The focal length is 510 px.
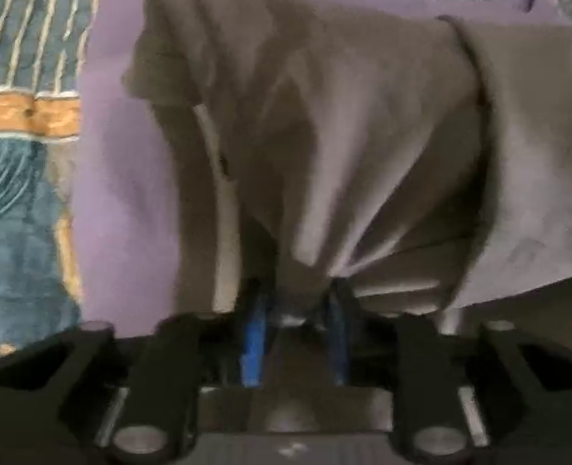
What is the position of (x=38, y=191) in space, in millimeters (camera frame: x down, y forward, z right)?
(-18, 244, -127)

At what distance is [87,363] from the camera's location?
0.078 m

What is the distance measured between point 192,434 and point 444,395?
1.42 inches

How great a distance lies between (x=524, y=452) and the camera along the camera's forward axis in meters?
0.058

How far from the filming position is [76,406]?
70 millimetres

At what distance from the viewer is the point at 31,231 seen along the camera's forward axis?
23.8 centimetres

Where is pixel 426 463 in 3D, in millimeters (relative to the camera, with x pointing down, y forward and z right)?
(30, 60, 17)

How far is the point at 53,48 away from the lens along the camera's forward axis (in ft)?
0.844

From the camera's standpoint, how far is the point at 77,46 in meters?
0.259

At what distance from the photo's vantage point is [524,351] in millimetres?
85

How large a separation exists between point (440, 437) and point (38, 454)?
52mm

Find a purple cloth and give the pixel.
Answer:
(127, 158)

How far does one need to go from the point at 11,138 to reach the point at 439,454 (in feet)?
0.832

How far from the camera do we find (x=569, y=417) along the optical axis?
6.2cm
